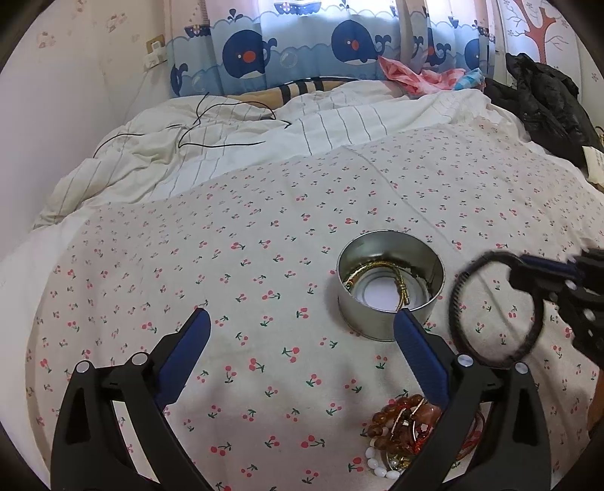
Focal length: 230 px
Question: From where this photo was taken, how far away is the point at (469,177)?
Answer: Approx. 324 mm.

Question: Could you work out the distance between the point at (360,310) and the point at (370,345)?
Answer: Approx. 39 mm.

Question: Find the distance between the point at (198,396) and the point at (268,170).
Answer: Approx. 412 mm.

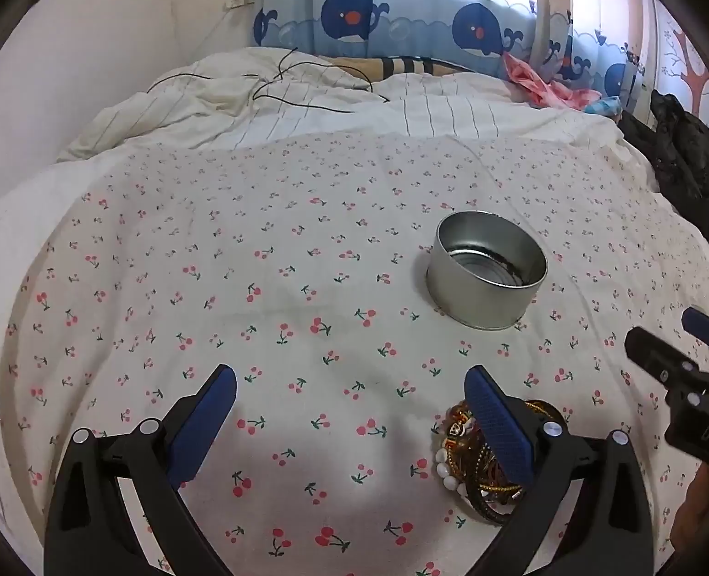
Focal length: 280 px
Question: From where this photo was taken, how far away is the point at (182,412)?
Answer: Approx. 72 mm.

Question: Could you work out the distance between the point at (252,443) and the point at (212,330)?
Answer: Approx. 99 mm.

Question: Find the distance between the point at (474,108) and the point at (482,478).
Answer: Approx. 699 mm.

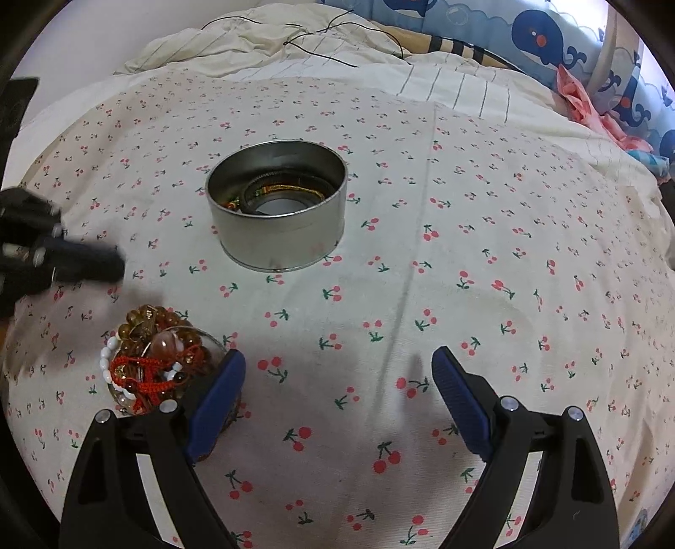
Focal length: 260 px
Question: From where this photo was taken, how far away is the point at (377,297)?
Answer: Approx. 154 mm.

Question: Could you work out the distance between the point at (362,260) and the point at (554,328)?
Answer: Approx. 152 mm.

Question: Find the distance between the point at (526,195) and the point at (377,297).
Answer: Approx. 222 mm.

